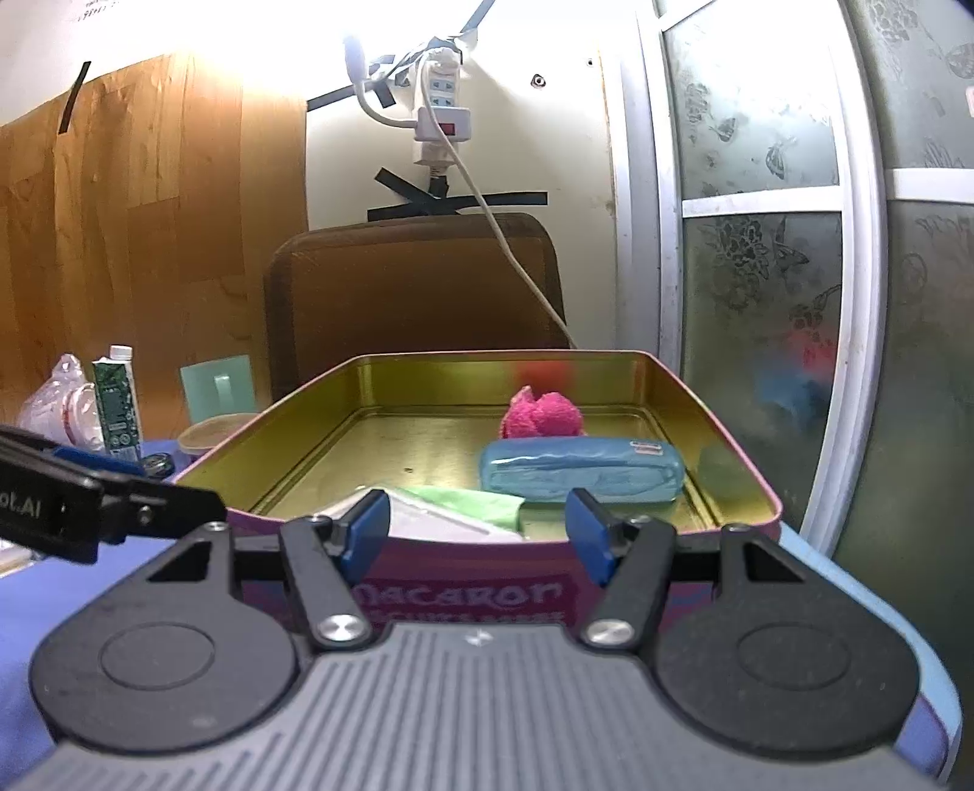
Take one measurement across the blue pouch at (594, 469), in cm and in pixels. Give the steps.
Physical span ≈ 14.1 cm
Opposite edges: (478, 469), (685, 470)
Span in the image = sqrt((685 - 478)^2 + (470 - 469)^2) = 207 px
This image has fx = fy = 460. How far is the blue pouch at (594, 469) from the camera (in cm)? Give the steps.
Depth = focal length * physical span / span in the image = 460 * 14.1 / 207 = 31.3 cm
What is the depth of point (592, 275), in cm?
60.8
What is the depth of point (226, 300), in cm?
51.5
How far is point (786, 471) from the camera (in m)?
0.388
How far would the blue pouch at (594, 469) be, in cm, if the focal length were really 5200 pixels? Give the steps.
Depth = focal length * physical span / span in the image = 5200 * 14.1 / 207 = 354.2 cm
